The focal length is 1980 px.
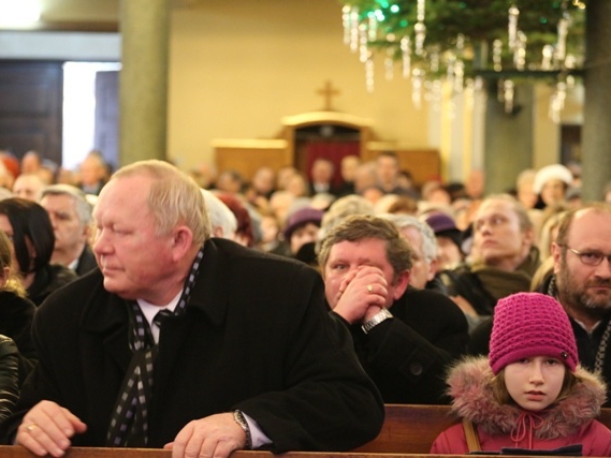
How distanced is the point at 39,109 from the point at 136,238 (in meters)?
28.0

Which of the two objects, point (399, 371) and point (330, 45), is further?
point (330, 45)

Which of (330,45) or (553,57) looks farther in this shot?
(330,45)

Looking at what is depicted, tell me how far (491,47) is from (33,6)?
11.8m

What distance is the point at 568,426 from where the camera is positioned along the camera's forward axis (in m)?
6.21

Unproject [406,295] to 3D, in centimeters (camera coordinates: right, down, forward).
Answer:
(41, 27, 807)

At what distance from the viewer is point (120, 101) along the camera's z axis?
17652 mm

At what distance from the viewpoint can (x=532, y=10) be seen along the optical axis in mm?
15097

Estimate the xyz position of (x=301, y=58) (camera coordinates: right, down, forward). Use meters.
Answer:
(-0.07, -2.84, 32.86)

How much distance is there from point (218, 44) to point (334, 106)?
2.18 metres

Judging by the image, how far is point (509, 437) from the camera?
627cm

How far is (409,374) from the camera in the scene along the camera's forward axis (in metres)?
7.38

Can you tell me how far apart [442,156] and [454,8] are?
16.5 m

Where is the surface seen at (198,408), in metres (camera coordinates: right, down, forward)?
(-0.31, 0.52, 5.70)

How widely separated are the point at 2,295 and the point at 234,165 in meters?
23.9

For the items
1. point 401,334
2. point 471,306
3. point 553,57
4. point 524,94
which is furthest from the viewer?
point 524,94

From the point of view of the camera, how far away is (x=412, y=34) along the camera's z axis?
16.6 m

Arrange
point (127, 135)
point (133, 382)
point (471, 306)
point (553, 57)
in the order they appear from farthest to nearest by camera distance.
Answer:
point (553, 57), point (127, 135), point (471, 306), point (133, 382)

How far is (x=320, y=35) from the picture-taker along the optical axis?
32.9 metres

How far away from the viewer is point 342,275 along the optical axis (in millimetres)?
7667

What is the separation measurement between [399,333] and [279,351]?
1.64 meters

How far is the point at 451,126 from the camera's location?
31985mm

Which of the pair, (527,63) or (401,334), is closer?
(401,334)
